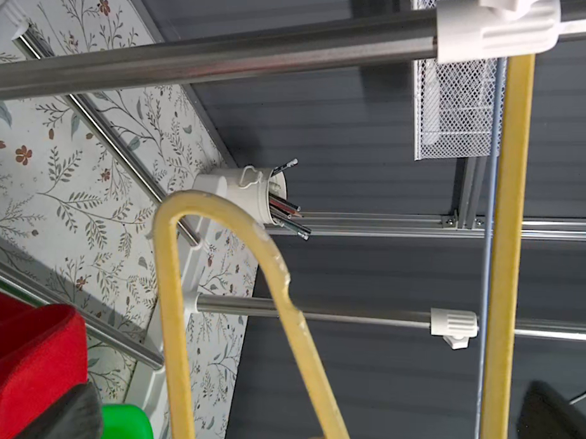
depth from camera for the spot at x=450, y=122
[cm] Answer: About 53.2 centimetres.
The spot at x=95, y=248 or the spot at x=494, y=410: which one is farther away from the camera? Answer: The spot at x=95, y=248 is the more distant one.
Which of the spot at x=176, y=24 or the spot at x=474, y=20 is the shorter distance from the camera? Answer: That's the spot at x=474, y=20.
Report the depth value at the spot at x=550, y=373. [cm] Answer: 76.3 centimetres or so.
